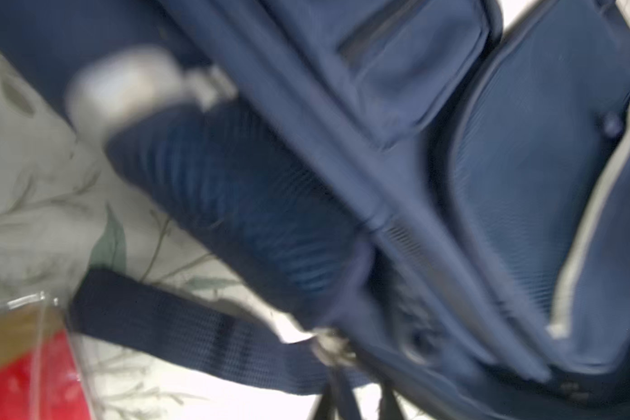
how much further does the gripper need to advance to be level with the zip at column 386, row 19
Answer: ~6.0 cm
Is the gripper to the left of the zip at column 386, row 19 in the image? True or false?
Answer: true
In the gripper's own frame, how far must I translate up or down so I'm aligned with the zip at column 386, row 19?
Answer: 9.9 cm up
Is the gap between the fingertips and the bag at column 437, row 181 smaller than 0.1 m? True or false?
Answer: true
